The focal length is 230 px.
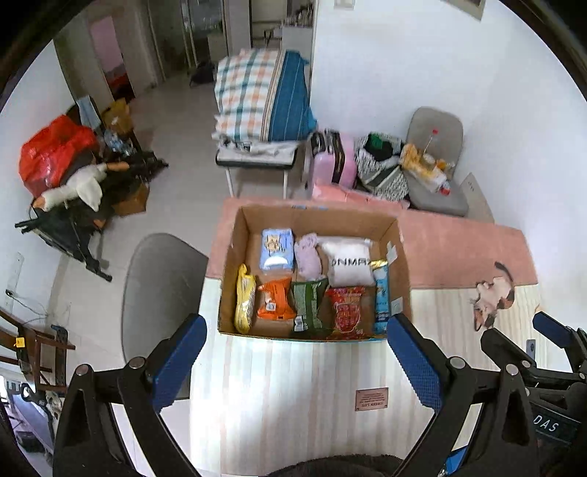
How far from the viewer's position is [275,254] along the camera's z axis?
0.469 metres

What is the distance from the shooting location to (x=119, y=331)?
1.029 metres

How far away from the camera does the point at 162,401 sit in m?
0.057

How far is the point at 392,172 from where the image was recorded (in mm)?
1077

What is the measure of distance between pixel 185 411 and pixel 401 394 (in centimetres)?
106.6

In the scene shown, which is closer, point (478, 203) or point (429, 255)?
point (429, 255)

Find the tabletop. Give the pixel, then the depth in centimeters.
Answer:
(279, 374), 39.5 centimeters

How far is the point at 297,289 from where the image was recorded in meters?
0.444

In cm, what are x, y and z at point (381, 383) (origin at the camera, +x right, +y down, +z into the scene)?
(18.2, 28.6, 38.8)

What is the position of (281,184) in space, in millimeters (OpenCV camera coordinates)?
(-104, -457, 1571)

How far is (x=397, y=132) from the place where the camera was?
3.549 feet

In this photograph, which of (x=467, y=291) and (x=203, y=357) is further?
(x=467, y=291)

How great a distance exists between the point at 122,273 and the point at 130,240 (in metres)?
0.255

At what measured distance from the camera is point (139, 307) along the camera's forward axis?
33.3 centimetres

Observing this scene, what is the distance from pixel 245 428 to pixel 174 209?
1.498 m

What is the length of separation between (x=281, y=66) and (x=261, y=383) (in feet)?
4.253

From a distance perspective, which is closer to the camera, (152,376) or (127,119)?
(152,376)

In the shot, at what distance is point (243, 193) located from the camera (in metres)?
1.520
